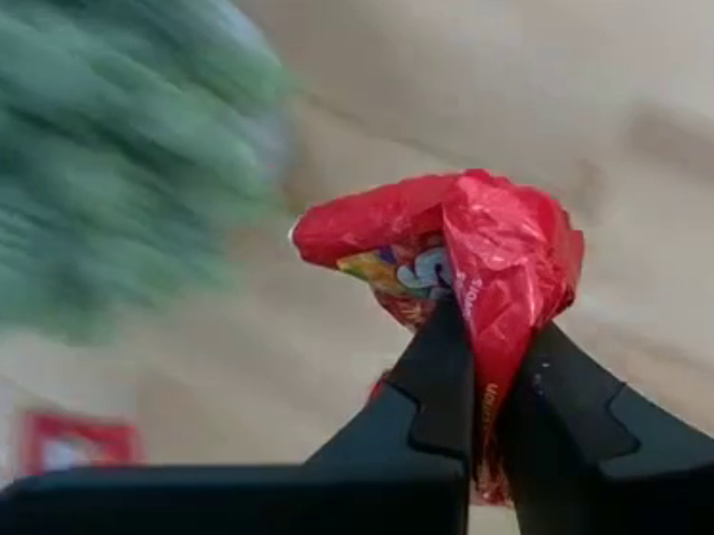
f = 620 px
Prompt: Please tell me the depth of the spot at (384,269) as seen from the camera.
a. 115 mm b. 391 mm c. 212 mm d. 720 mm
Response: a. 115 mm

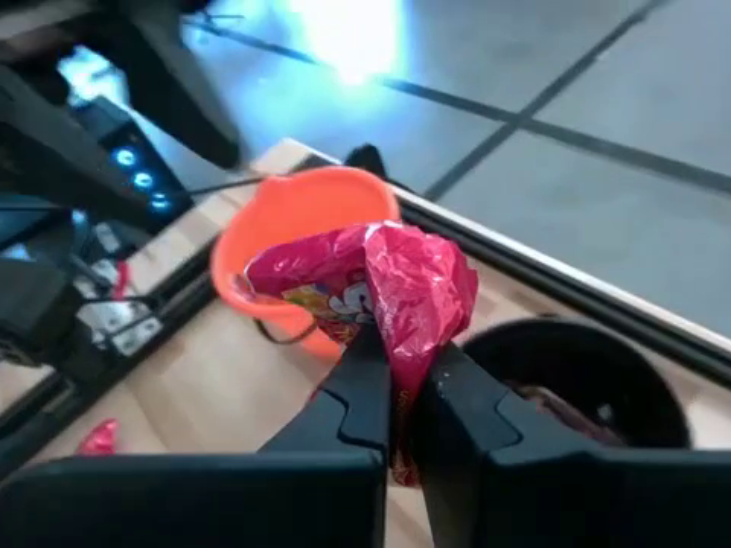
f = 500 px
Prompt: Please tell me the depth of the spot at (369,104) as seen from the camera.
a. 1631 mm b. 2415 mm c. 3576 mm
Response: b. 2415 mm

